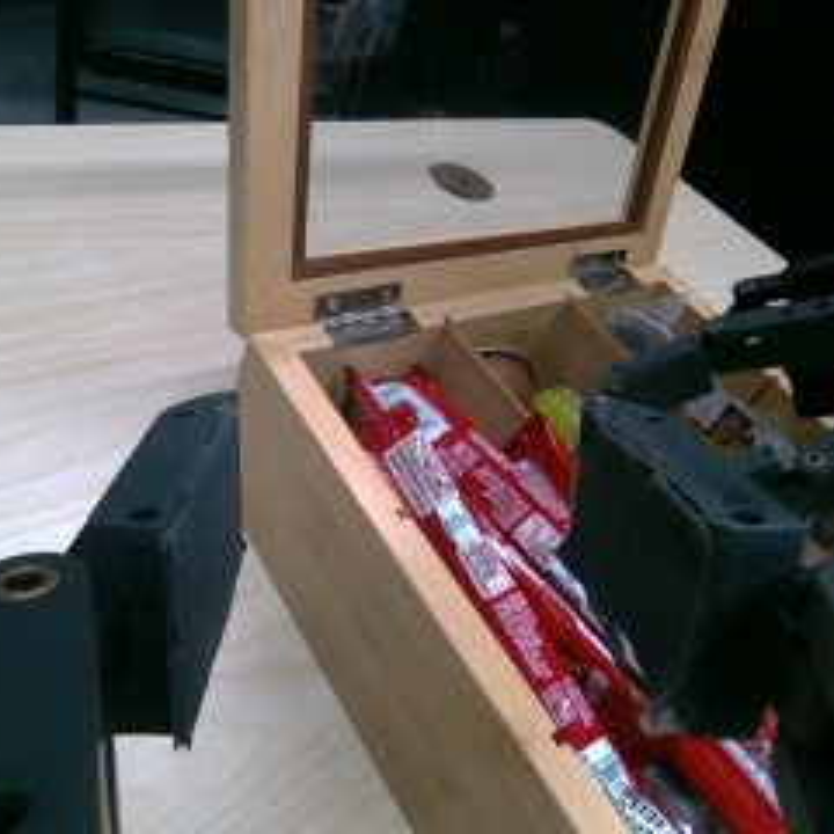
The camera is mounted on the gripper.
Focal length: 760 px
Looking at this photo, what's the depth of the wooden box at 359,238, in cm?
27.0 centimeters.
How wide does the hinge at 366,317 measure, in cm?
2.0 centimeters.
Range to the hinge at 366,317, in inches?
10.8 inches.
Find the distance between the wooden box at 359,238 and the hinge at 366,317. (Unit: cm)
2.9 centimeters.
